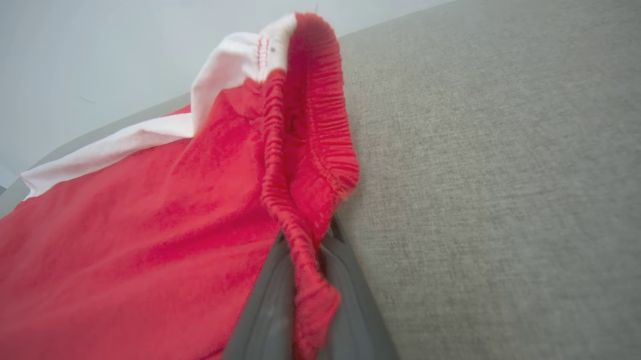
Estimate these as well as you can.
From the lens, the spot at <108, 188> is about 14 cm away.
Seen from the camera, the spot at <475, 149> lies at a depth of 10 cm.
From the spot at <119, 329> to the spot at <555, 76> it is 22 cm.
The camera sees the spot at <555, 76> at a depth of 11 cm.
Of the two, the spot at <159, 60> and the spot at <119, 329>, the one nearest the camera is the spot at <119, 329>.
Measured in 3D, the distance from the spot at <235, 79> to the spot at <108, 188> is 11 cm.
